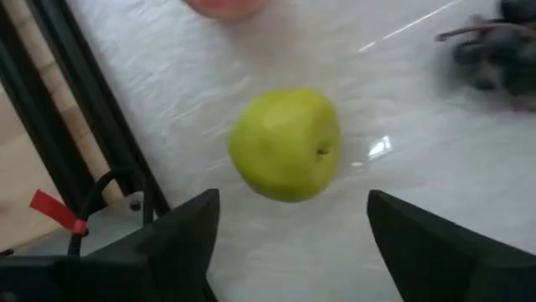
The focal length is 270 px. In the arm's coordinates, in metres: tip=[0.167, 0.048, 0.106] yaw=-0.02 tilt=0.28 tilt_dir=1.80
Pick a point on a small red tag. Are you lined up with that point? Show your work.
Small red tag: at (64, 219)
Where the gripper would land: (294, 180)
Offset right in the picture ≈ -0.176 m
Offset up in the picture ≈ -0.040 m
Picture right, in the arm's axes = (cos(yaw), sin(yaw)) = (cos(-0.02), sin(-0.02)) = (1.000, -0.020)
Picture up, in the arm's axes = (-sin(yaw), cos(yaw)) = (0.020, 1.000)
Move = offset right × picture right + offset up × picture up = -0.176 × (1.000, -0.020) + (-0.040) × (0.020, 1.000) = (-0.177, -0.036) m
New position = tip + move = (0.167, 0.048) + (-0.177, -0.036) = (-0.010, 0.012) m
Length of the move = √((-0.177)² + (-0.036)²) = 0.181 m
Lined up (within 0.02 m)? 0.181 ≥ 0.02, so no
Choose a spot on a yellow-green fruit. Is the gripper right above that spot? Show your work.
Yellow-green fruit: at (286, 133)
Where the gripper would land: (294, 180)
Offset right in the picture ≈ -0.005 m
Offset up in the picture ≈ 0.027 m
Picture right, in the arm's axes = (cos(yaw), sin(yaw)) = (cos(-0.02), sin(-0.02)) = (1.000, -0.020)
Picture up, in the arm's axes = (-sin(yaw), cos(yaw)) = (0.020, 1.000)
Move = offset right × picture right + offset up × picture up = -0.005 × (1.000, -0.020) + 0.027 × (0.020, 1.000) = (-0.004, 0.027) m
New position = tip + move = (0.167, 0.048) + (-0.004, 0.027) = (0.163, 0.075) m
Length of the move = √((-0.004)² + 0.027²) = 0.027 m
Lined up (within 0.02 m)? 0.027 ≥ 0.02, so no
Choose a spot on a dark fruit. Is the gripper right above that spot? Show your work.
Dark fruit: at (470, 50)
Where the gripper would land: (294, 180)
Offset right in the picture ≈ 0.118 m
Offset up in the picture ≈ 0.082 m
Picture right, in the arm's axes = (cos(yaw), sin(yaw)) = (cos(-0.02), sin(-0.02)) = (1.000, -0.020)
Picture up, in the arm's axes = (-sin(yaw), cos(yaw)) = (0.020, 1.000)
Move = offset right × picture right + offset up × picture up = 0.118 × (1.000, -0.020) + 0.082 × (0.020, 1.000) = (0.120, 0.080) m
New position = tip + move = (0.167, 0.048) + (0.120, 0.080) = (0.287, 0.128) m
Length of the move = √(0.120² + 0.080²) = 0.144 m
Lined up (within 0.02 m)? 0.144 ≥ 0.02, so no
